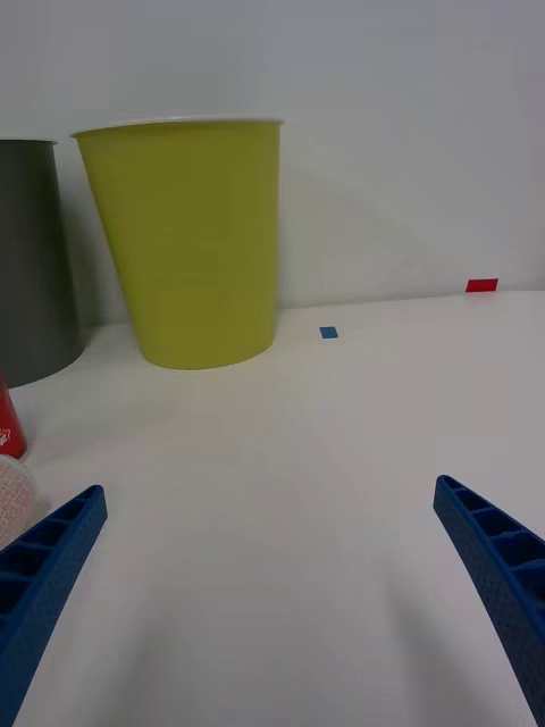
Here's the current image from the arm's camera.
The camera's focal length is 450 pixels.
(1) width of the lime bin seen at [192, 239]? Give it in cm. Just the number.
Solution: 16.6
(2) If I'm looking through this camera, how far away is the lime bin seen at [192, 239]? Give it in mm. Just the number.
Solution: 402
